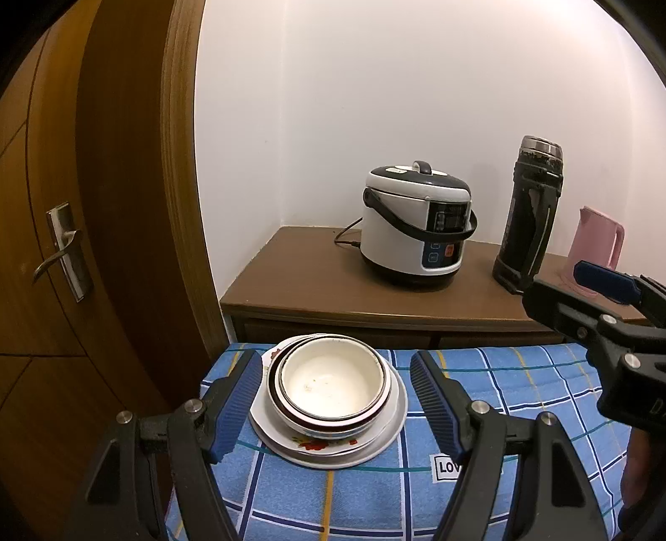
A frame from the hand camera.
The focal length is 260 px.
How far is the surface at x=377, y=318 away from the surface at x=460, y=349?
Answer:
15 cm
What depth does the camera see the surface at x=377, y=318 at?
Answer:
38 cm
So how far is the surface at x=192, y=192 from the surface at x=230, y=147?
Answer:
14 cm
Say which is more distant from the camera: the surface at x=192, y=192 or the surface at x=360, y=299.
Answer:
The surface at x=360, y=299
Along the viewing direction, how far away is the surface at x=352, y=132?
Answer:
60 cm
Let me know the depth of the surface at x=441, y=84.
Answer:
50 cm
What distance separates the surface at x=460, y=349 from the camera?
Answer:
37 cm
